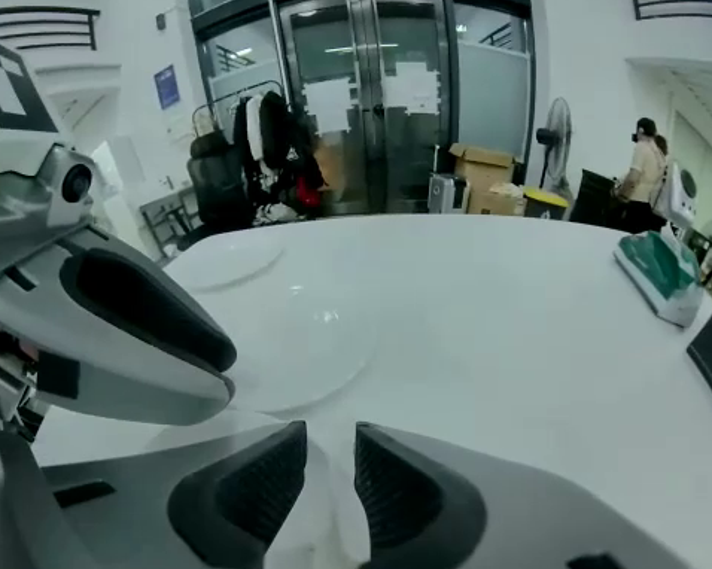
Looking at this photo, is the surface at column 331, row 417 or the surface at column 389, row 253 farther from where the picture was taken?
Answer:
The surface at column 389, row 253.
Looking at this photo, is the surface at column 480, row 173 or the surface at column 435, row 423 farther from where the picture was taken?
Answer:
The surface at column 480, row 173.
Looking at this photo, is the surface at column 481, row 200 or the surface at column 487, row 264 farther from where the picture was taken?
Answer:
The surface at column 481, row 200.
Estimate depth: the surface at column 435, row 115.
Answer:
About 204.2 centimetres.
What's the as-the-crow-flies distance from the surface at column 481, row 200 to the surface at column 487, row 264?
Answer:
About 188.3 centimetres.
